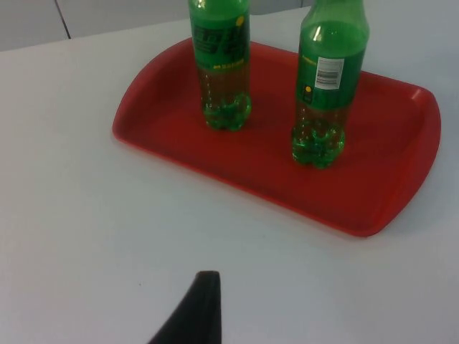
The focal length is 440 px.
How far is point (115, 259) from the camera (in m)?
0.446
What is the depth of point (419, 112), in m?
0.556
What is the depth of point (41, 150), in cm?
55.0
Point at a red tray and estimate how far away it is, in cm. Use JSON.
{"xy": [356, 196], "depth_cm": 48.3}
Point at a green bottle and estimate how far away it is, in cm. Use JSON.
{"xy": [220, 25], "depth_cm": 43.7}
